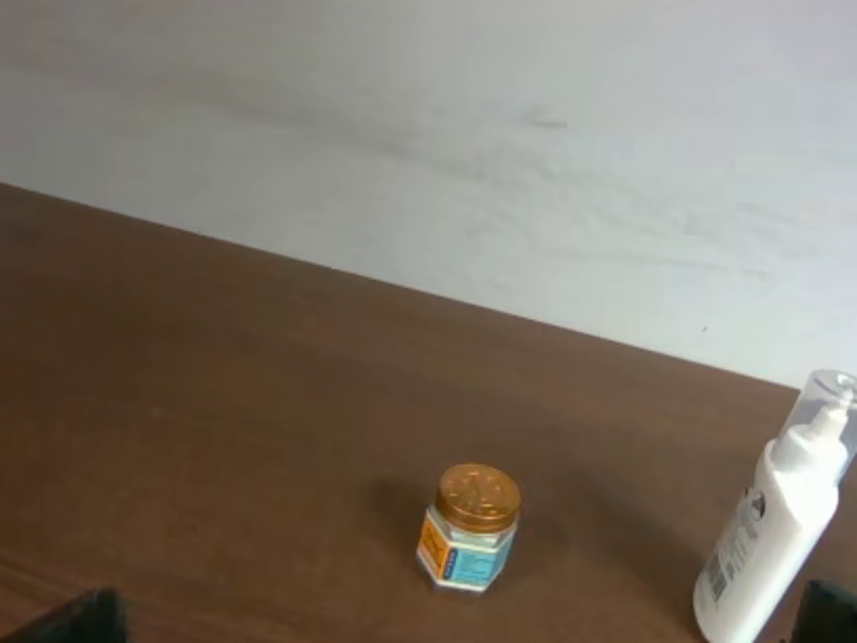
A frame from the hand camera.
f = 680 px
For the log: distance between the small gold-lidded jar @ [471, 528] and the white bottle @ [771, 528]? (Unit: centimeters) Reply in plain English. -> Straight-line distance, the small gold-lidded jar to the white bottle: 12.8 cm.
How wide should I open the fingers to get around the small gold-lidded jar? (Unit: centimeters) Use a full sentence. -> A grasp on the small gold-lidded jar requires a jaw opening of about 4.2 cm.
How long is the small gold-lidded jar in reality? (Unit: centimeters) Use a full sentence. -> Tip to tip, the small gold-lidded jar measures about 6.0 cm.
Guess how far the white bottle is from the lens. (Unit: centimeters) Use a full sentence. -> The camera is separated from the white bottle by 28.9 cm.
